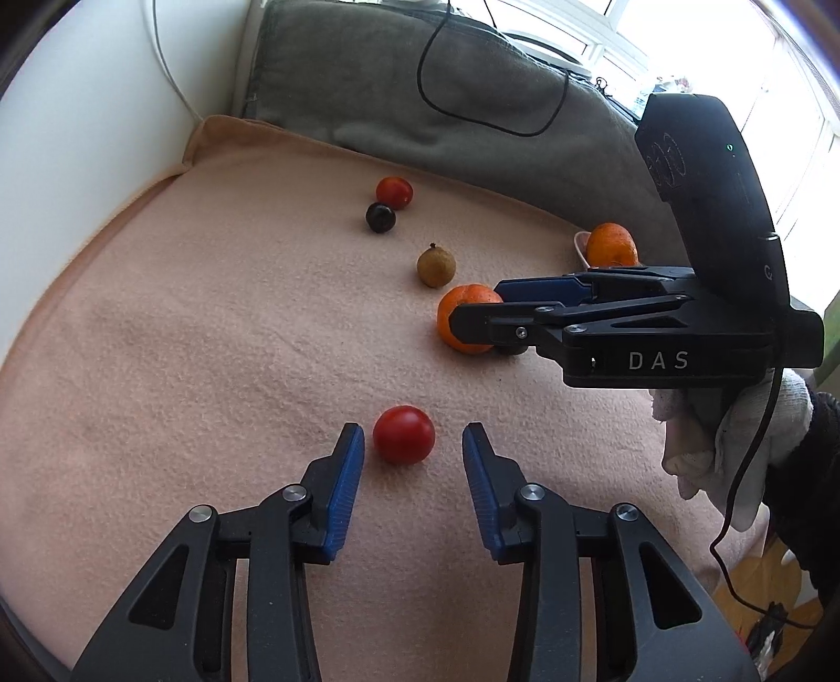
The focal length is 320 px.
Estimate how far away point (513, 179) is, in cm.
31.4
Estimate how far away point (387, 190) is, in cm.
25.9
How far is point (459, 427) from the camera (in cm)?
15.2
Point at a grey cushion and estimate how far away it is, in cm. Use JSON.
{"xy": [350, 87], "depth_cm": 25.5}
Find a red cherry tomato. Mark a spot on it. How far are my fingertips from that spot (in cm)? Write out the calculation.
Where the fingertips would meet: pixel (413, 432), depth ≈ 13.1 cm
Red cherry tomato: pixel (403, 434), depth ≈ 12.3 cm
Forward = object depth − fingertip depth = 12.3 − 13.1 = -0.8 cm
Right of the fingertips ≈ -0.4 cm
Down from the fingertips ≈ -0.1 cm
Distance = √(forward² + right² + down²) = √((-0.8)² + (-0.4)² + (-0.1)²) = 0.9 cm
